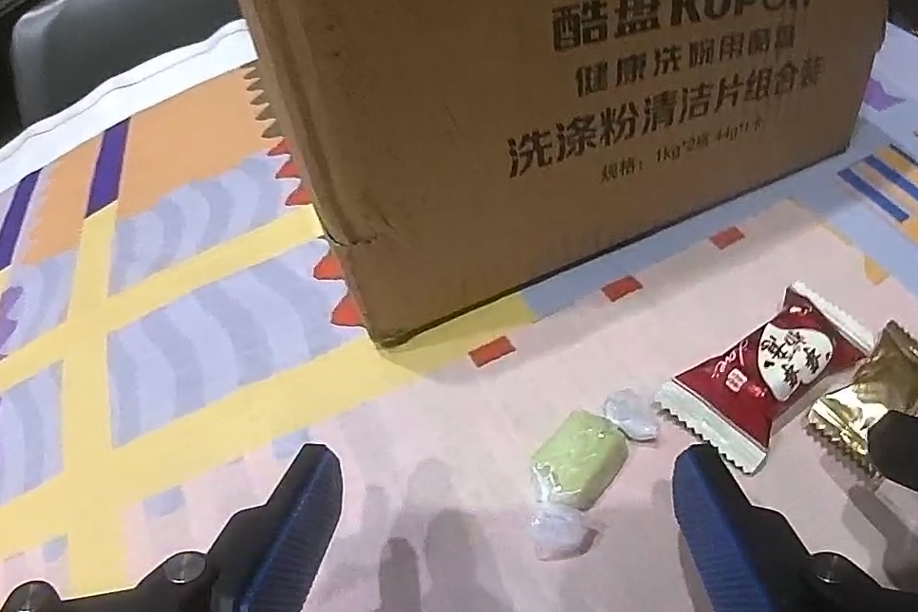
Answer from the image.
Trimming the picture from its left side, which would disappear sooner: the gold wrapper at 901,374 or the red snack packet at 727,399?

the red snack packet

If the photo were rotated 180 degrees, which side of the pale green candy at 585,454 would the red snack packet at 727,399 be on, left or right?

left

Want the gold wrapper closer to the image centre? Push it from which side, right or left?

right

